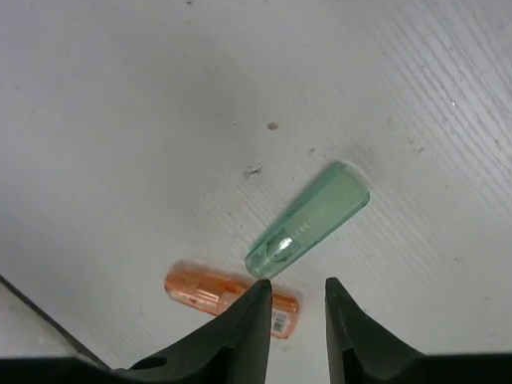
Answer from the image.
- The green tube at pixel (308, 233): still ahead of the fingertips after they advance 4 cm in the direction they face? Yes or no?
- Yes
